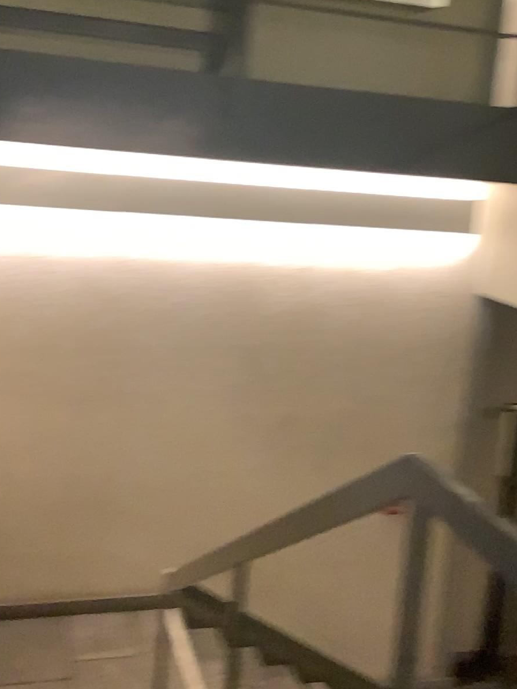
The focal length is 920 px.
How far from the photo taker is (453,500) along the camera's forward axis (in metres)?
1.81

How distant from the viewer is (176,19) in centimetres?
359

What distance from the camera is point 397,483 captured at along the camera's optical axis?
2038 millimetres

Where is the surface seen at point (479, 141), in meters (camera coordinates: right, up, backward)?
(1.02, 0.94, -4.16)

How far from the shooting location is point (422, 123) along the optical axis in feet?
13.5

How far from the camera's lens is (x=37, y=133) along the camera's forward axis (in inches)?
147

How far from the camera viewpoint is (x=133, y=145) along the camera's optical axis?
3836 mm

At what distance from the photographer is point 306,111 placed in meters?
3.95

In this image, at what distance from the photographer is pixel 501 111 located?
4208 mm

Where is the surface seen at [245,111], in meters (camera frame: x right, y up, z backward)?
(-0.06, 1.00, -3.89)

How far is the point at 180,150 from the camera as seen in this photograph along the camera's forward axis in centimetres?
389
